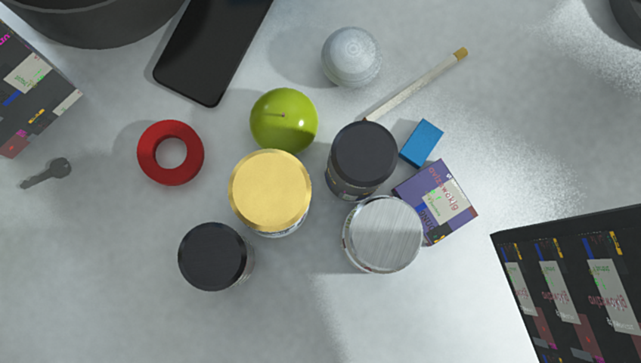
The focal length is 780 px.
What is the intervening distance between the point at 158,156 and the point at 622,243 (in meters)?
0.472

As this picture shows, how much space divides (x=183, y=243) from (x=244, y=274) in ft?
0.197

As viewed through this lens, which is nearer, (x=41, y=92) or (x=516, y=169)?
(x=41, y=92)

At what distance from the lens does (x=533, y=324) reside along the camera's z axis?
571 millimetres

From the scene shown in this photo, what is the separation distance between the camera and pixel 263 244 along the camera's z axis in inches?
28.66

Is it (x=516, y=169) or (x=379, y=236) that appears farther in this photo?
(x=516, y=169)

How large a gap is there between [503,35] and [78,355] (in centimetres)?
50.2

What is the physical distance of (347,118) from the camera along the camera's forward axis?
744 millimetres

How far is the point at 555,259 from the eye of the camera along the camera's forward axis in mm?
472

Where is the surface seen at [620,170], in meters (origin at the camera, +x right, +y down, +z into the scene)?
(0.287, -0.010, 0.747)

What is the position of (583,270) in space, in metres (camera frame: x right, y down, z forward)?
(0.146, 0.049, 0.433)

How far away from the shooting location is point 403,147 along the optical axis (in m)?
0.723

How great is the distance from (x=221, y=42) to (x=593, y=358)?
1.456 feet

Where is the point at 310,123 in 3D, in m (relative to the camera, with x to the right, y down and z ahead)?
(-0.009, -0.051, 0.693)

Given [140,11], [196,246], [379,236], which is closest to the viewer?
[196,246]

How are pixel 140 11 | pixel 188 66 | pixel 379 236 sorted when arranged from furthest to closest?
pixel 188 66, pixel 140 11, pixel 379 236

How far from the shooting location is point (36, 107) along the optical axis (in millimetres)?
680

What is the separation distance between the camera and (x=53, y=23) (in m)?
0.662

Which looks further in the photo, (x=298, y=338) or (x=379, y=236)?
(x=298, y=338)

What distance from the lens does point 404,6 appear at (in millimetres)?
758

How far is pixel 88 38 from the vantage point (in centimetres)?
70.3

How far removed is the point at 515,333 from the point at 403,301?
10.9 cm

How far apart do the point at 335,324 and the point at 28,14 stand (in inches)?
15.00
